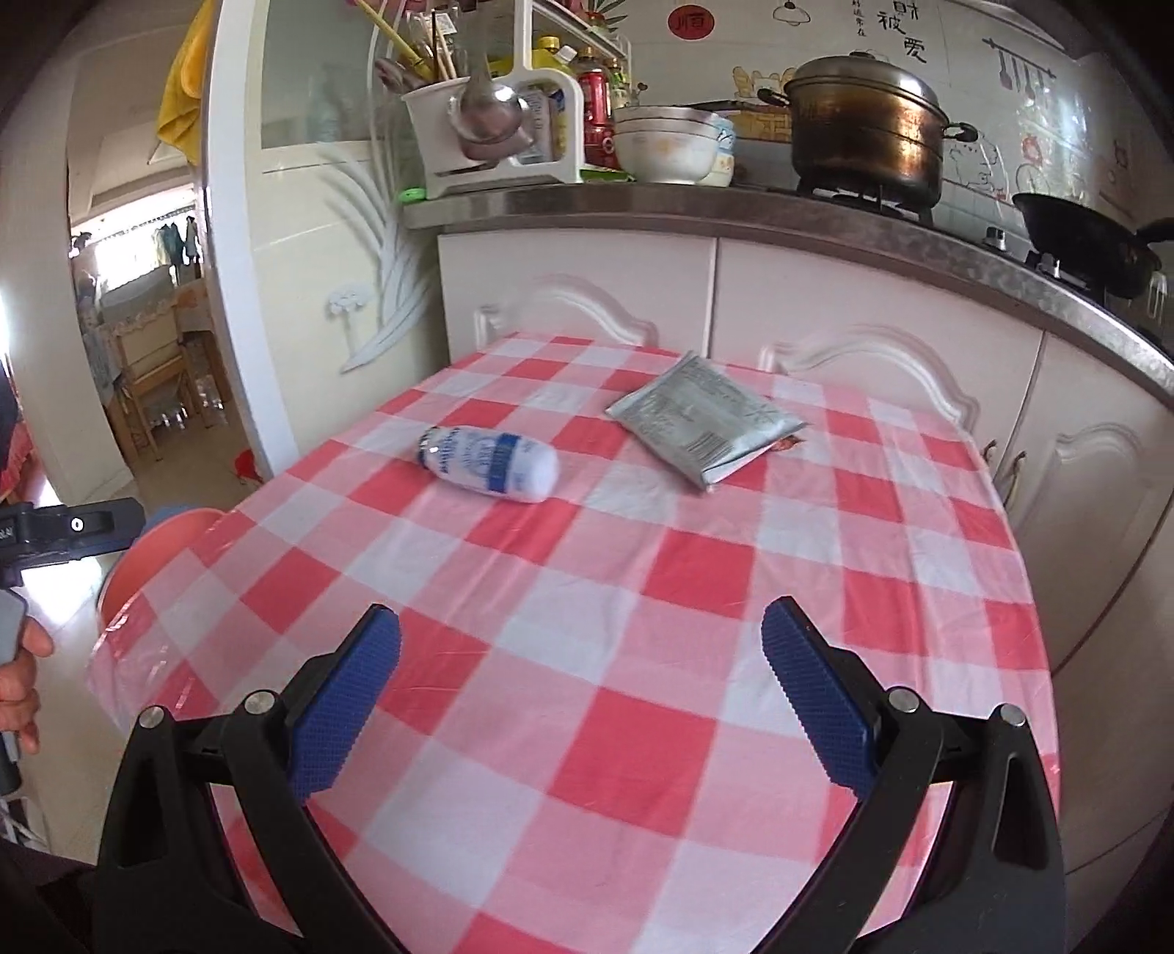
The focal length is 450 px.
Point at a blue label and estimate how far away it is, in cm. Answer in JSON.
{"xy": [503, 452], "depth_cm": 27.1}
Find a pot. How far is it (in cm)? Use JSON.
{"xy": [845, 144], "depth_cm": 39.8}
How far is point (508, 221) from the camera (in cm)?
51.3
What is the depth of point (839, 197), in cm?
50.4
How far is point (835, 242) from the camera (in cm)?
34.7
